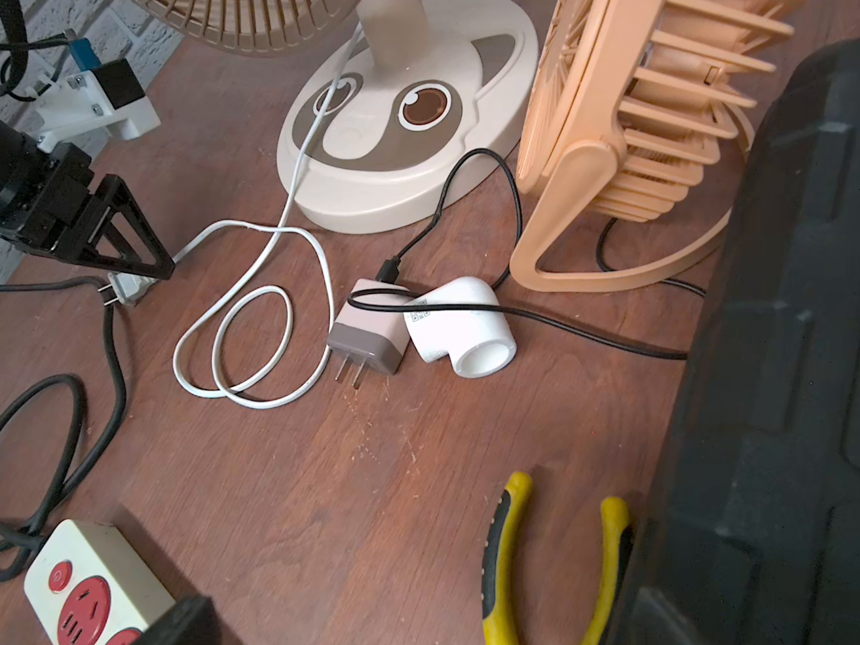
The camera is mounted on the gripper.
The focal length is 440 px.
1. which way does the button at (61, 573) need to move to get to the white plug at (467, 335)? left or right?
right
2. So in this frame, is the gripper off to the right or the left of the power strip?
right
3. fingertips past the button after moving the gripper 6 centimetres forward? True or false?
False
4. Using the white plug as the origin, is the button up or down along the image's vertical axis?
down
